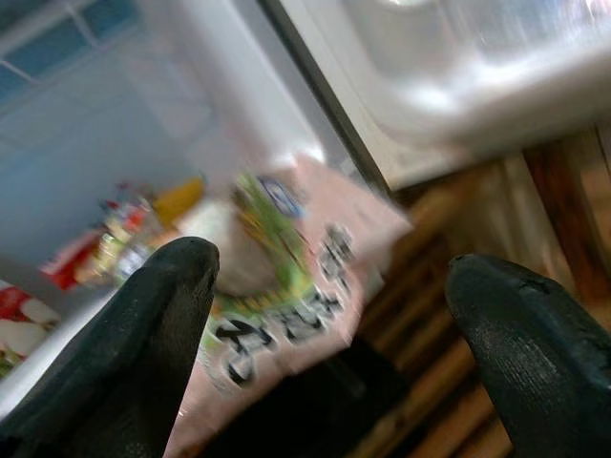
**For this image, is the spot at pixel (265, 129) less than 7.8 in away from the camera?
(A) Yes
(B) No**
B

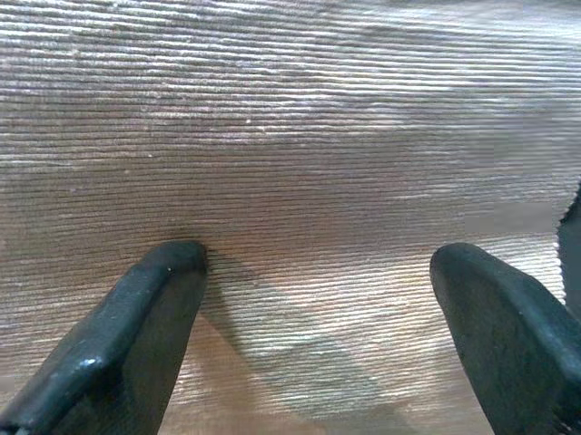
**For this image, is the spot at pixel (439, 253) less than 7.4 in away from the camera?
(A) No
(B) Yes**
B

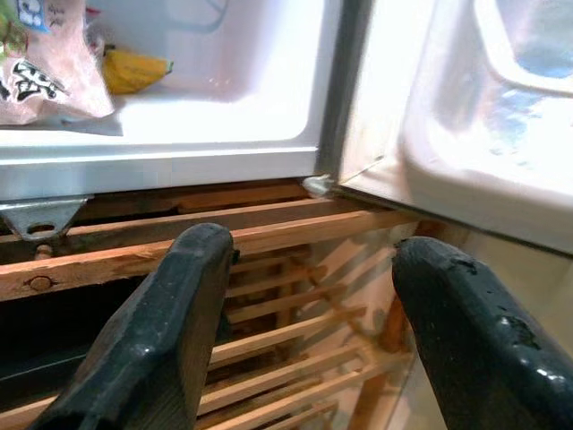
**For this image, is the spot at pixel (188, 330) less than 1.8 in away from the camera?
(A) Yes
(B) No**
B

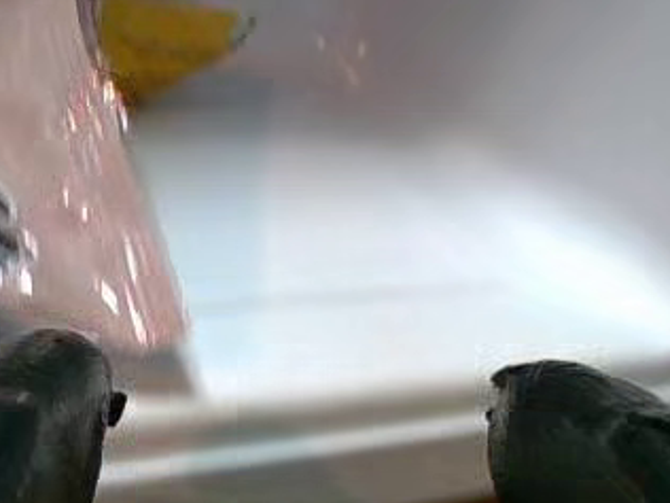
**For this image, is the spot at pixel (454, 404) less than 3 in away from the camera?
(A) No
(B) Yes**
A

